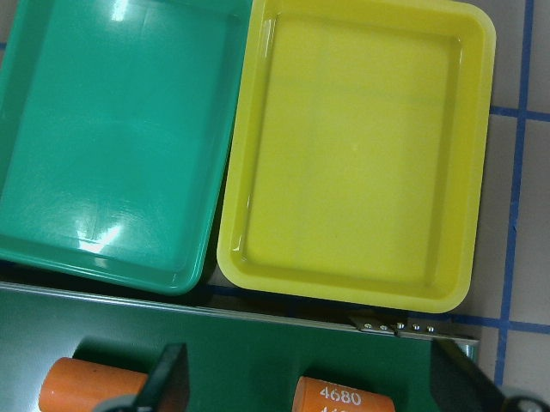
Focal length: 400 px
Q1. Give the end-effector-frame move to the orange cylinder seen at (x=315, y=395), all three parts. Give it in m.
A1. To bring the fingertips to the orange cylinder seen at (x=315, y=395), the gripper must move 0.021 meters right, 0.125 meters down and 0.171 meters forward.

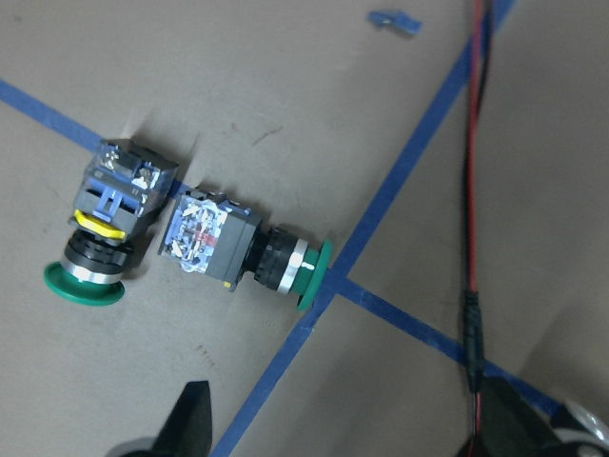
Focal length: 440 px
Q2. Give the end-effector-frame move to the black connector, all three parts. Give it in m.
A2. To bring the fingertips to the black connector, the gripper must move 0.078 meters right, 0.001 meters up and 0.085 meters forward.

